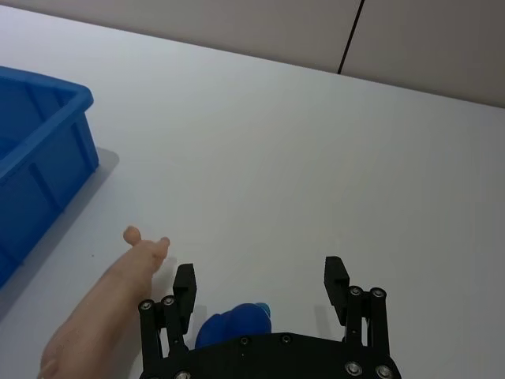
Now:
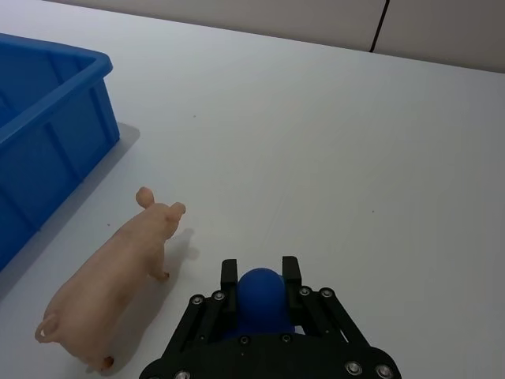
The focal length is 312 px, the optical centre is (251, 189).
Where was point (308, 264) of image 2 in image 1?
[284, 288]
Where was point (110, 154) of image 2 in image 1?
[91, 181]
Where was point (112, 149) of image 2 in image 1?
[92, 176]
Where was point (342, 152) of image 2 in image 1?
[313, 177]
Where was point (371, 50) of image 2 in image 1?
[338, 71]
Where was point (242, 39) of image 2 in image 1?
[217, 57]
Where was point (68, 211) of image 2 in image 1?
[51, 242]
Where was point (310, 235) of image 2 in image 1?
[285, 260]
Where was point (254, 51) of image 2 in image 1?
[229, 71]
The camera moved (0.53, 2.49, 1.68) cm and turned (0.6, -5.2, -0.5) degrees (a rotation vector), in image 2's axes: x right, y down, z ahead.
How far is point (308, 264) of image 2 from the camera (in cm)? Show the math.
Same point in image 1: (284, 288)
Lens distortion: small
Without the rotation = (284, 288) rotated by (-0.6, 5.2, 0.5) degrees = (312, 293)
Shift in y = 293 - 264 = 29 px
Pixels from centre = 293 - 189 = 104 px
Depth = (focal length · move down - pixels from centre · move ahead) / shift = (312 · 2.49 - 104 · 1.68) / 29 = (776.88 - 174.72) / 29 = 602.16 / 29 = 20.8 cm
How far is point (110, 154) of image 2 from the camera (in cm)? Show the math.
Same point in image 1: (91, 181)
Lens distortion: small
Without the rotation = (91, 181) rotated by (-0.6, 5.2, 0.5) degrees = (125, 183)
Shift in y = 183 - 154 = 29 px
Pixels from centre = 183 - 189 = -6 px
Depth = (focal length · move down - pixels from centre · move ahead) / shift = (312 · 2.49 - (-6) · 1.68) / 29 = (776.88 - (-10.08)) / 29 = 786.96 / 29 = 27.1 cm
